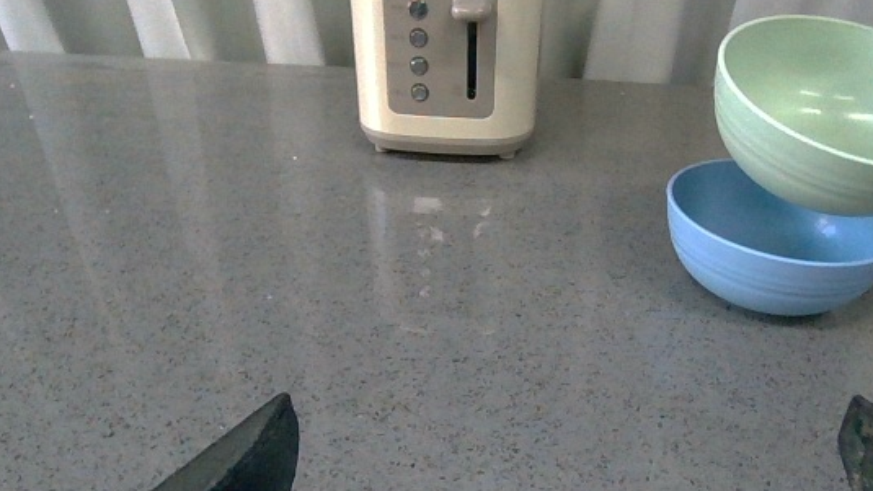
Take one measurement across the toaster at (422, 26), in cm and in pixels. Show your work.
Physical size ≈ 14.3 cm
Edges: (353, 24), (539, 32)
Size in pixels = sqrt((539 - 353)^2 + (32 - 24)^2) = 186 px
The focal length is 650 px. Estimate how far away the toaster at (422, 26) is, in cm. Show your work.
Depth = focal length * physical size / size in pixels = 650 * 14.3 / 186 = 50.0 cm
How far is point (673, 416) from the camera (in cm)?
31.2
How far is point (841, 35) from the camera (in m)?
0.39
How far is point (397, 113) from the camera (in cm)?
52.6
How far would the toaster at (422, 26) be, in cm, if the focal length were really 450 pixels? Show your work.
Depth = focal length * physical size / size in pixels = 450 * 14.3 / 186 = 34.6 cm
